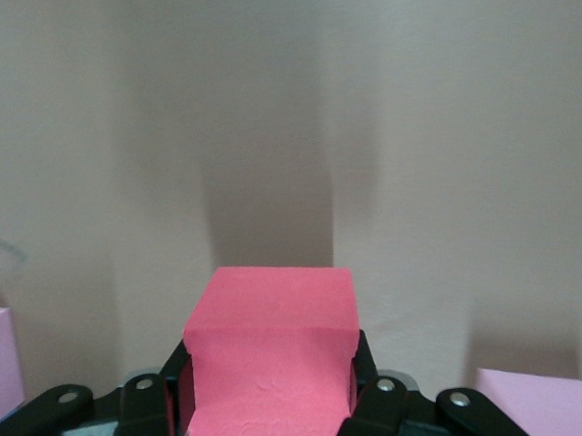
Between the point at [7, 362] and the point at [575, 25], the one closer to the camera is the point at [575, 25].
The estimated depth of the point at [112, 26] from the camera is 0.22 meters.
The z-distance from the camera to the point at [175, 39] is 0.22 meters.
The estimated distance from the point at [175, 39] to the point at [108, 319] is 0.17 meters.
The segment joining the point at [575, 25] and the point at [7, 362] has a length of 0.38 meters.
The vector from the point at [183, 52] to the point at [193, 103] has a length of 0.03 meters.
